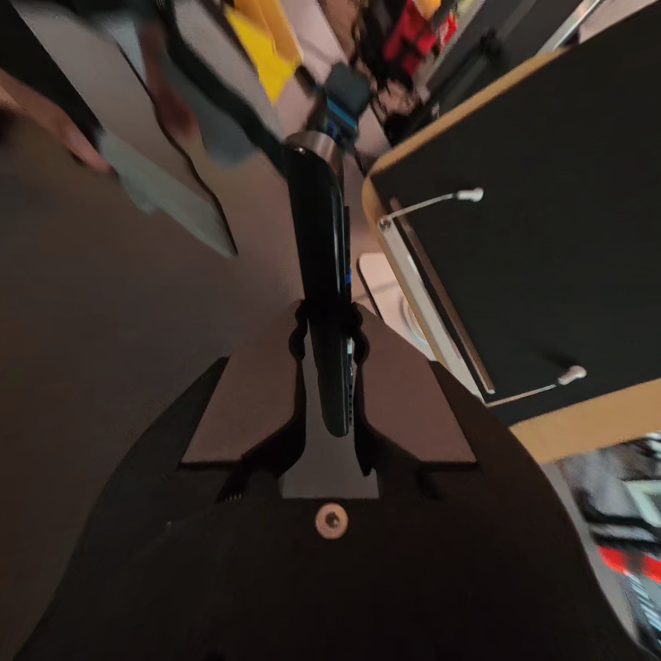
### is the spot at pixel (399, 435) behind the spot at pixel (178, 380) depth-wise
Nope.

### is the spot at pixel (206, 339) behind the spot at pixel (407, 218) depth-wise
Nope.

### is the spot at pixel (560, 238) behind the spot at pixel (8, 528) depth-wise
Yep.

### Check whether the distance from the camera to the spot at pixel (505, 243) is below 110 mm.
Nope.

